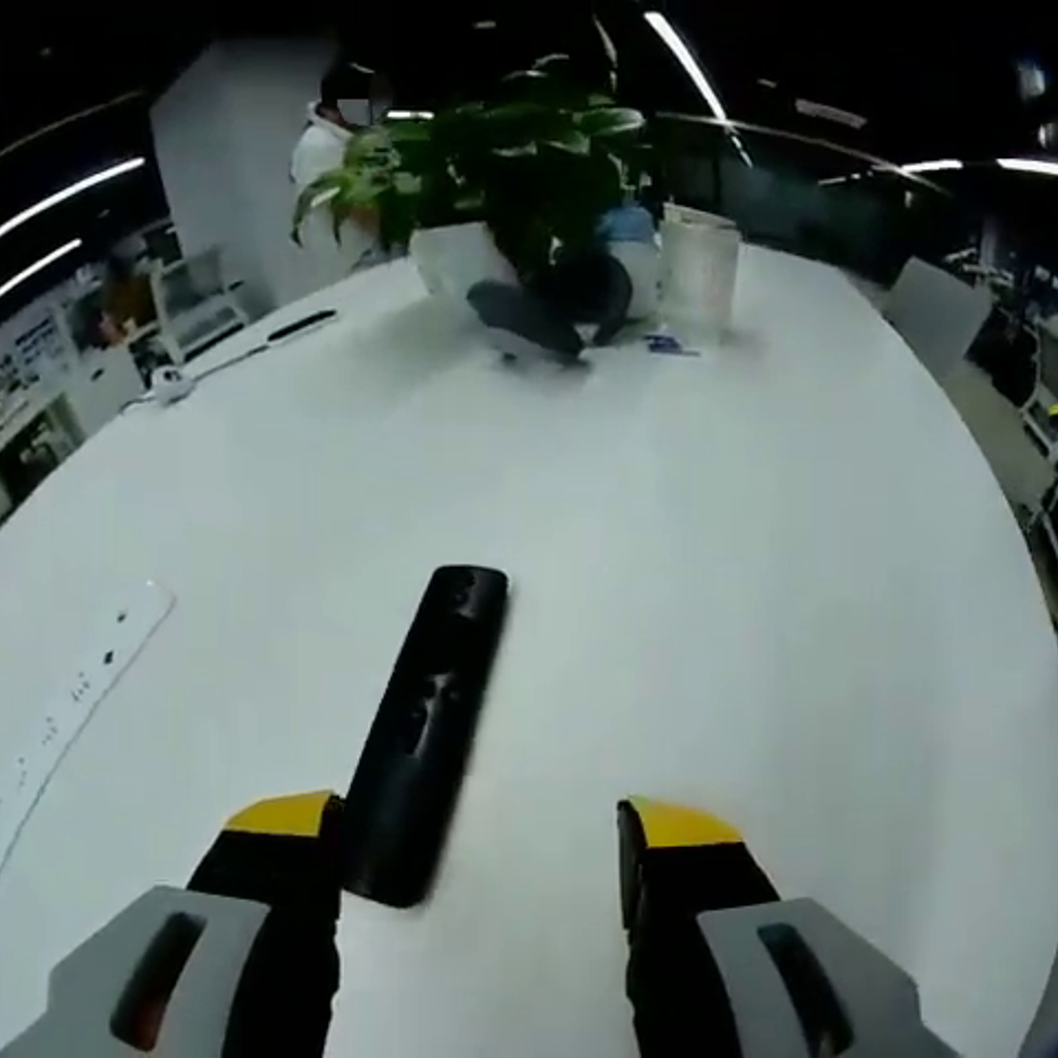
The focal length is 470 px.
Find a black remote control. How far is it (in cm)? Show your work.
Pixel: (424, 726)
Edge pixels: (374, 719), (470, 746)
Size in the image = √((470 - 374)² + (746 - 719)²) = 100 px
Actual size ≈ 3.9 cm
Depth = focal length × actual size / size in the image = 470 × 3.9 / 100 = 18.3 cm
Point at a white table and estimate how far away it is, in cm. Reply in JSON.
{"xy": [794, 618], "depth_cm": 19.1}
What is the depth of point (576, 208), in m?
0.352
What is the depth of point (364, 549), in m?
0.260
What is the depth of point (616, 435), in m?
0.304
